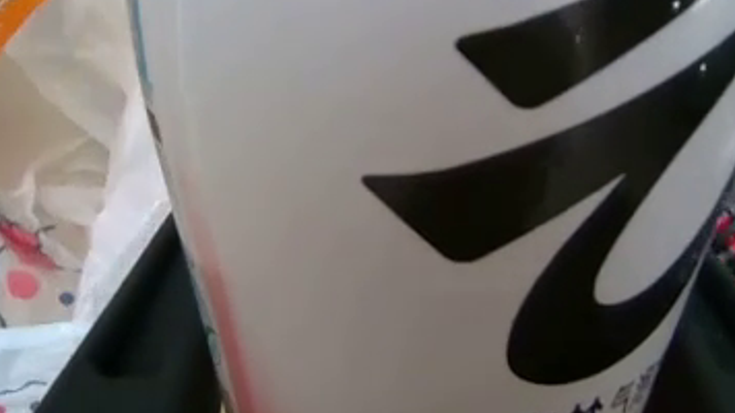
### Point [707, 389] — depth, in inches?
It's roughly 3.1 in from the lens.

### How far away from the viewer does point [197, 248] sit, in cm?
Somewhere near 6.8 cm.

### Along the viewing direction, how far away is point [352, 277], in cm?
Approximately 6.3 cm.

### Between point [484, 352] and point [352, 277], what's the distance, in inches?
Looks like 0.6 in.

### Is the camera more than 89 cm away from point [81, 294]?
no

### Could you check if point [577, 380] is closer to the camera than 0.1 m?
yes

